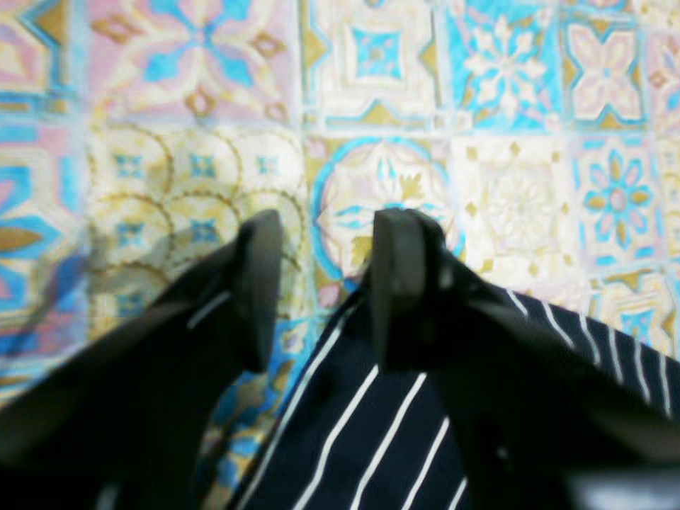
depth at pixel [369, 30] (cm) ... 20.4
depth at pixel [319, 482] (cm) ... 16.7
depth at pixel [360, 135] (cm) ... 19.5
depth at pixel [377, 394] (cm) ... 18.2
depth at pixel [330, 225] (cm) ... 18.4
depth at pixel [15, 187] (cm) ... 14.4
